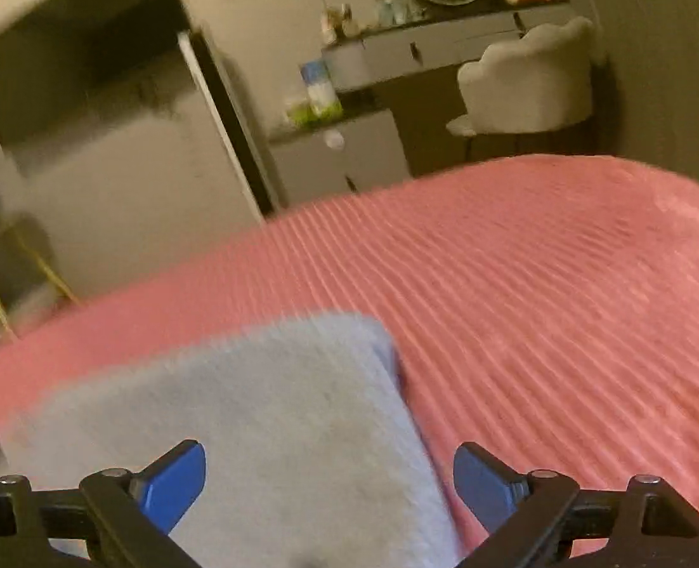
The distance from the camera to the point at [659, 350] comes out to 0.257 m.
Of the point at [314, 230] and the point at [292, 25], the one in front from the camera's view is the point at [314, 230].
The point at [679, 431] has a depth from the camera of 0.203 m.
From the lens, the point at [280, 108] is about 1.708 m away.
